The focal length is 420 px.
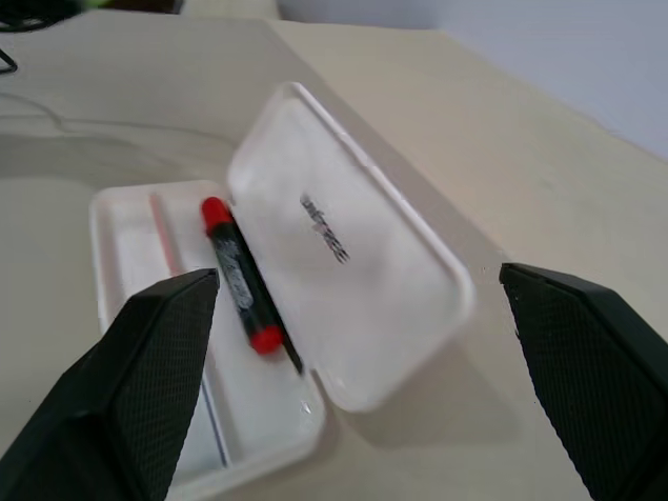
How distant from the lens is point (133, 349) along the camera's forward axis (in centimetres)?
6.1

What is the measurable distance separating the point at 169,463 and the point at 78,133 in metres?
0.364

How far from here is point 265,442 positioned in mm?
189

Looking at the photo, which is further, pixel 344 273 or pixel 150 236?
pixel 150 236

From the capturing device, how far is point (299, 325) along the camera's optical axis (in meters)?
0.233

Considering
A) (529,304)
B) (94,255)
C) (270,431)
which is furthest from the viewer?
(94,255)

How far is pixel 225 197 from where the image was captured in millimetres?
323

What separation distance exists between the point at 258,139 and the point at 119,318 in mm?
233

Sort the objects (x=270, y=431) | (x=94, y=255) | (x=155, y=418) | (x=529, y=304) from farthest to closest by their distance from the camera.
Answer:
(x=94, y=255), (x=270, y=431), (x=529, y=304), (x=155, y=418)

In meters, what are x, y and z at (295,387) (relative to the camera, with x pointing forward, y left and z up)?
(0.213, 0.020, -0.071)

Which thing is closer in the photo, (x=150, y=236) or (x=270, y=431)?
(x=270, y=431)

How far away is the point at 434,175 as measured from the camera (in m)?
0.427

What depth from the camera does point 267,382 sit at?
21.3 cm

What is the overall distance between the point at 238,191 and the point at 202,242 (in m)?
0.045

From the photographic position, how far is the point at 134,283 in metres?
0.247

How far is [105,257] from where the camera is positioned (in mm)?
256

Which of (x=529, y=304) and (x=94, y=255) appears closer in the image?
(x=529, y=304)

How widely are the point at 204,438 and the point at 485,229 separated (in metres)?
0.281

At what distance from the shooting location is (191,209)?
0.304m

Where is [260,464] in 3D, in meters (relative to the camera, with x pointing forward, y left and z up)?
(0.182, 0.033, -0.095)

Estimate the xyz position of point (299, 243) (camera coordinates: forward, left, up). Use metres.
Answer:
(0.242, 0.020, 0.004)

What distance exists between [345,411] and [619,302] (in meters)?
0.160

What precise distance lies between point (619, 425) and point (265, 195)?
0.769 ft
